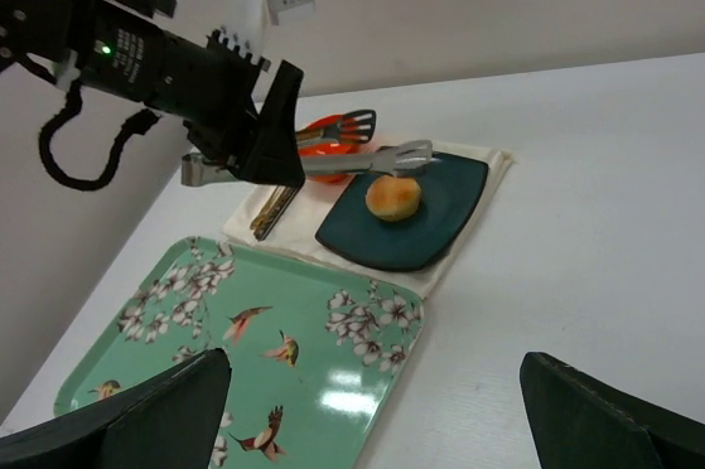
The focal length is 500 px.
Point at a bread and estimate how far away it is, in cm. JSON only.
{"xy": [394, 197], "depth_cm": 58.3}
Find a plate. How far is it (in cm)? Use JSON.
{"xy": [318, 339], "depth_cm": 56.1}
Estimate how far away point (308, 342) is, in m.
0.564
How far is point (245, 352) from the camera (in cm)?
59.0
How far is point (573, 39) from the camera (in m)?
0.656
